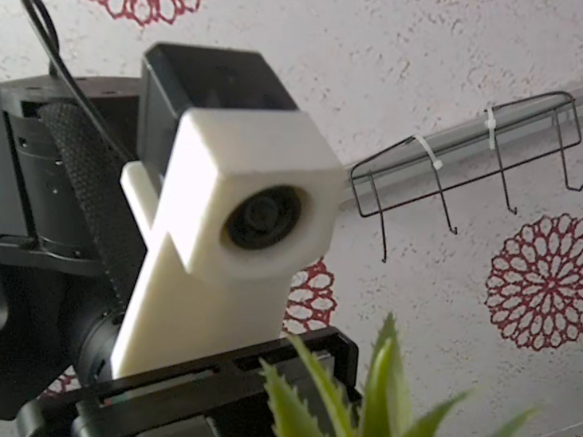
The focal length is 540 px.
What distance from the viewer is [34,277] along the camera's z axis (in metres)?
0.228

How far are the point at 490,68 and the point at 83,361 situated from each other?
1.649 feet

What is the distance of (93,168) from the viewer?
19.5 centimetres

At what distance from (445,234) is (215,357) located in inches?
19.50

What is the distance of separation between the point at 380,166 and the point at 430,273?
14.1cm

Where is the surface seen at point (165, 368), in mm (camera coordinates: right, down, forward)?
(-36, 42, 162)

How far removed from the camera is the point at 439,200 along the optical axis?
0.607 m

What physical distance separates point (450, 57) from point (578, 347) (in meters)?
0.384

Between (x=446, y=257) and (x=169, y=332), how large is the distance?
51.3 centimetres

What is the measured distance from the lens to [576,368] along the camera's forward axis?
0.652 meters

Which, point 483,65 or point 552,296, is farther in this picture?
point 552,296

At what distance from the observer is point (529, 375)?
2.151 ft

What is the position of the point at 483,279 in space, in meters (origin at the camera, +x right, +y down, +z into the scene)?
(0.238, 0.070, 0.628)

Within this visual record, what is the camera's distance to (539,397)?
663mm

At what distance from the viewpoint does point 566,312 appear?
2.084ft

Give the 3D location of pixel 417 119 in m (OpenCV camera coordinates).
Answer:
(0.141, -0.098, 0.591)

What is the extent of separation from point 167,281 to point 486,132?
492mm

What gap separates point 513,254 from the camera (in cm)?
61.9

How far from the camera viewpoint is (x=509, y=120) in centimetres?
56.3
